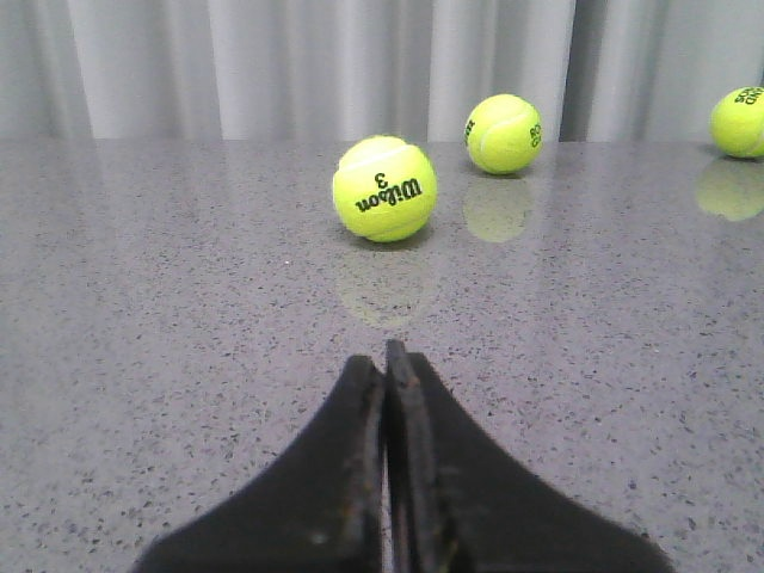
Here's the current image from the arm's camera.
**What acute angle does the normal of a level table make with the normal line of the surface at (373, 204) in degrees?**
81°.

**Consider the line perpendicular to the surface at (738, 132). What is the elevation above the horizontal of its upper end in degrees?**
3°.

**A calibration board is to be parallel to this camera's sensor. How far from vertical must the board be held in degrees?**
28°.

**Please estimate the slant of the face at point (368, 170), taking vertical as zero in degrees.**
44°.

